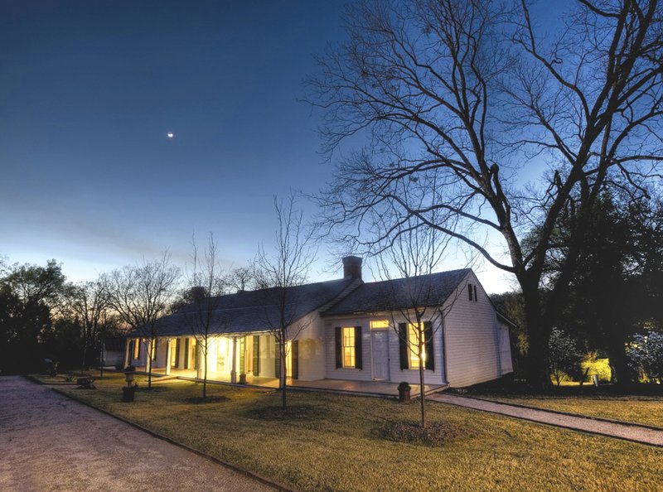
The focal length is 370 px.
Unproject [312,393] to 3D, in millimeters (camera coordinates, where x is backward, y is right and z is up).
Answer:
(-12961, -659, -5227)

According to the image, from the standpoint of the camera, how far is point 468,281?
1700 centimetres

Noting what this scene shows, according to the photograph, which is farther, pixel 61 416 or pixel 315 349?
pixel 315 349

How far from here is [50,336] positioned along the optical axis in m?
36.0

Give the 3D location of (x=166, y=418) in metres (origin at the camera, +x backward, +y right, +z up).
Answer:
(-9.08, -4.07, -4.28)

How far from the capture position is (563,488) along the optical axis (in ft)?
14.7

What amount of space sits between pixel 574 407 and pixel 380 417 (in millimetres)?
5310

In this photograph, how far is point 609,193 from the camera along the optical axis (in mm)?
17672

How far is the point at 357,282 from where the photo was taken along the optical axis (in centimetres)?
2050

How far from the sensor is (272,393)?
1350 centimetres

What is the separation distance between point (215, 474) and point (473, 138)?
43.1 feet

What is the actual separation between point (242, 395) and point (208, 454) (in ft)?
24.3

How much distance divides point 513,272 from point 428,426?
7906 millimetres

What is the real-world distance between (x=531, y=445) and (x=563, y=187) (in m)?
9.58

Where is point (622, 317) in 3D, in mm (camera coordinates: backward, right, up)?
(-18125, 14393, -3542)

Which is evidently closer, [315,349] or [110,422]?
[110,422]

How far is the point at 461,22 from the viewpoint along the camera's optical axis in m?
12.2

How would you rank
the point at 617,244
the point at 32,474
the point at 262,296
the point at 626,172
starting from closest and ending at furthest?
the point at 32,474
the point at 626,172
the point at 617,244
the point at 262,296

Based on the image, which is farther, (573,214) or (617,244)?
(617,244)

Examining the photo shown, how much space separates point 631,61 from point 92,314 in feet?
162

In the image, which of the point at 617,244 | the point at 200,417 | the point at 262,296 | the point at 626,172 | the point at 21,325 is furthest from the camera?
the point at 21,325

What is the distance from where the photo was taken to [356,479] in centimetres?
475

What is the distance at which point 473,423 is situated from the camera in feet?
25.7
